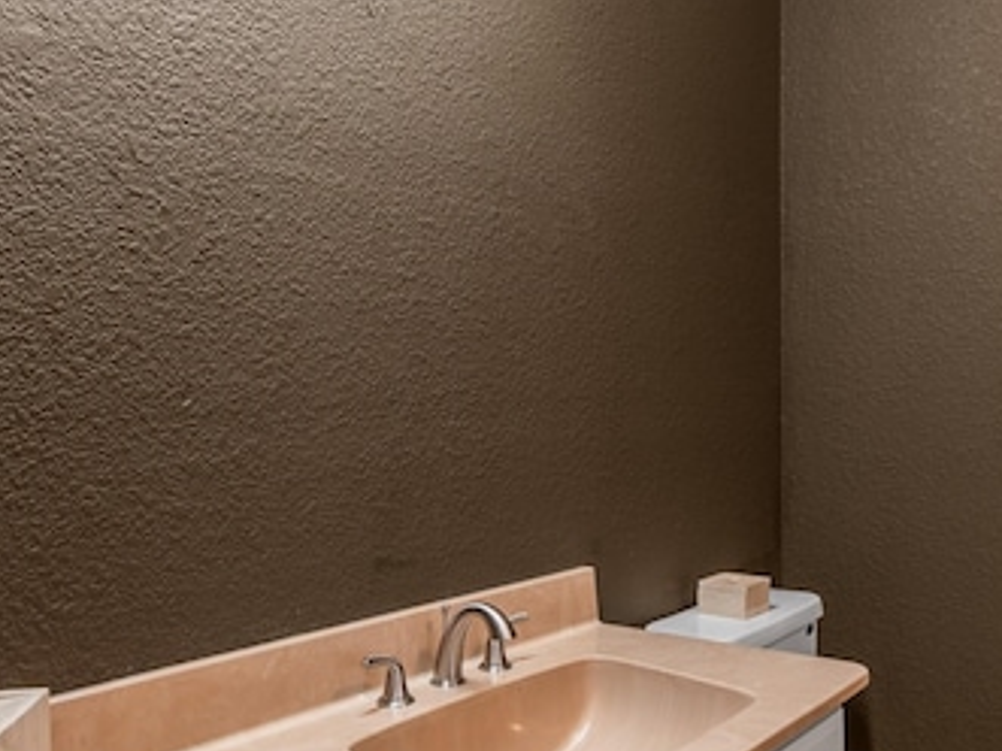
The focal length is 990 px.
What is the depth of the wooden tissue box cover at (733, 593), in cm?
182.5
